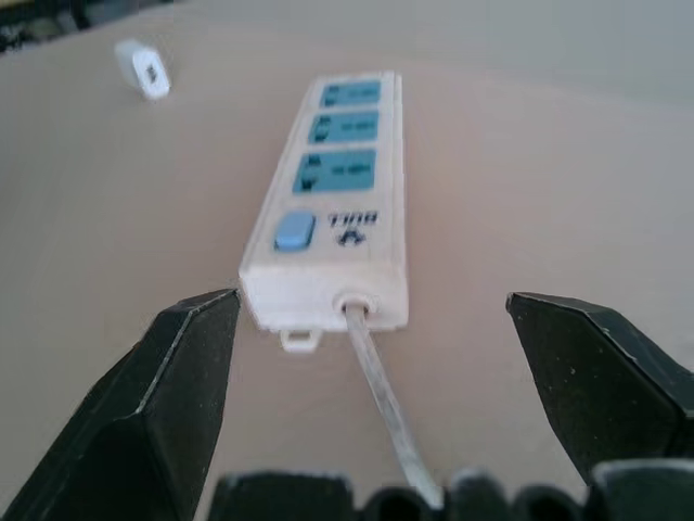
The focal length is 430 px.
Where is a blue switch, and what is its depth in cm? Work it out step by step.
Pixel: (293, 231)
Edge pixels: (275, 231), (312, 231)
Apparent size = 312 − 275 = 37 px
Real size ≈ 1.4 cm
Distance = focal length × real size ÷ apparent size = 430 × 1.4 ÷ 37 = 16.3 cm
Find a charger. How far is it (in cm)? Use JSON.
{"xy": [140, 66], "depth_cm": 35.0}
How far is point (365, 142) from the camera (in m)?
0.21
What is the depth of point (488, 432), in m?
0.14
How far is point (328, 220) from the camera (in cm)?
16.7
